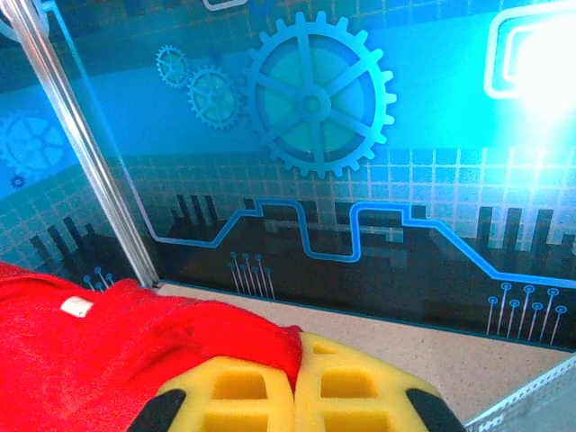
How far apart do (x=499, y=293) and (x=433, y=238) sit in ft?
0.56

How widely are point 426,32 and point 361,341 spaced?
0.59m

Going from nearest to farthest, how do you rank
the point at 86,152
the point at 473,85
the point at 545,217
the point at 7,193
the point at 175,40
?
the point at 473,85, the point at 545,217, the point at 175,40, the point at 7,193, the point at 86,152

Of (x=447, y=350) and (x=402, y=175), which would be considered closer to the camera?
(x=402, y=175)

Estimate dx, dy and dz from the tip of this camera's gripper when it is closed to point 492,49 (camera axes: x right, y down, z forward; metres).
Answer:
(0.280, -0.270, 0.389)

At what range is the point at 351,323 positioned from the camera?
2.657 ft

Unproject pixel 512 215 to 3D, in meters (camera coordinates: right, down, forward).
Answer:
(0.377, -0.007, 0.590)

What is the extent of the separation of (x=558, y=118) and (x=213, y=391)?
0.61m

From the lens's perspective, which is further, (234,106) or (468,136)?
(234,106)

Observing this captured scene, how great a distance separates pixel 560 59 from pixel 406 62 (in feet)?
0.64

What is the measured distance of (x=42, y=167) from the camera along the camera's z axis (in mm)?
804

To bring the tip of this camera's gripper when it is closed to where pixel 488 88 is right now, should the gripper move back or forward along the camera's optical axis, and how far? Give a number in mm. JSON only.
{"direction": "forward", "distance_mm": 416}

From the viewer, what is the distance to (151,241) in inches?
40.29

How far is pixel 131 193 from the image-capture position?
3.095 feet

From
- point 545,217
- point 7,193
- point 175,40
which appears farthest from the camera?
point 7,193

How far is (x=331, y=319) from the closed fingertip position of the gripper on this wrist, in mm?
771

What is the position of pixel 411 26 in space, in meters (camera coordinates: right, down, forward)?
(0.177, -0.280, 0.506)

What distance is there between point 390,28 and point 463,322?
594 mm

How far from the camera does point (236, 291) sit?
0.99 meters

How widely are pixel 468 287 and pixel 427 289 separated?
7.7cm

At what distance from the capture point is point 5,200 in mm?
742

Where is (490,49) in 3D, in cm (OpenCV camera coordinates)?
(27.9, -23.6, 48.4)

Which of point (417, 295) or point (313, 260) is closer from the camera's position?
point (417, 295)

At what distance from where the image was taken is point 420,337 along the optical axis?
2.442 ft

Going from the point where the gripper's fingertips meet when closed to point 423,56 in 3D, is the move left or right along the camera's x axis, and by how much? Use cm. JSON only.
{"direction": "right", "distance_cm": 19.8}

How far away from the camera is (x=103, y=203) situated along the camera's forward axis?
3.089ft

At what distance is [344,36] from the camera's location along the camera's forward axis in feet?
1.80
